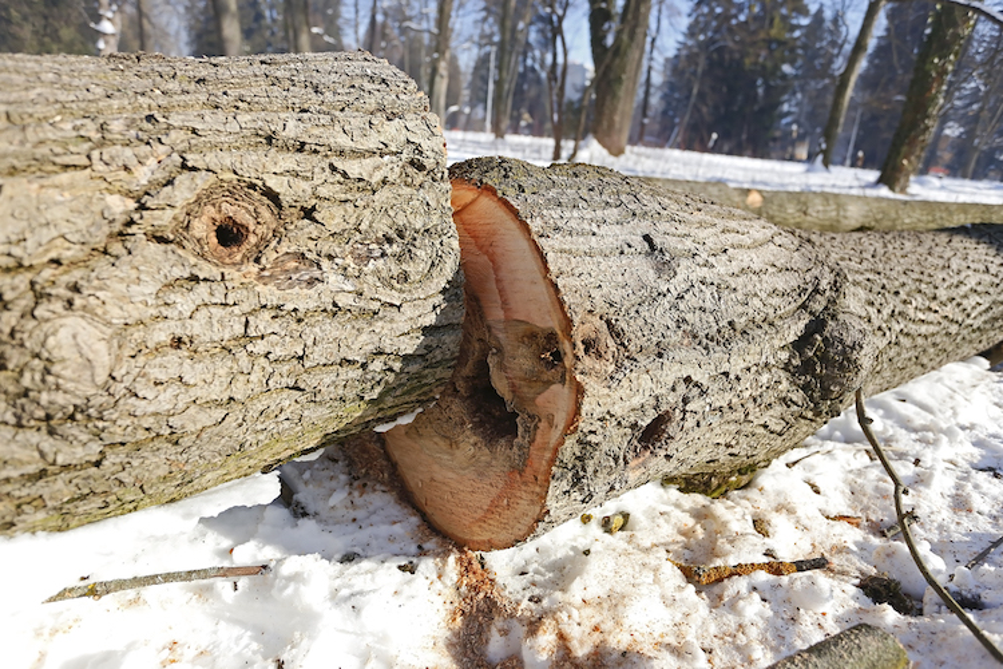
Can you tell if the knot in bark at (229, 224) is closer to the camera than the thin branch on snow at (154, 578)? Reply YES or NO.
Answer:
YES
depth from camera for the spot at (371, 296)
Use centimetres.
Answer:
61cm
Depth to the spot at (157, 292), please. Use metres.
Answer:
0.51m
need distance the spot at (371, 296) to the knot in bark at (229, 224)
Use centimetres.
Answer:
14cm
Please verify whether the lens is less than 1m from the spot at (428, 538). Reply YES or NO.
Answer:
YES
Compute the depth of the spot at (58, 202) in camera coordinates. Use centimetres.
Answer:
47cm
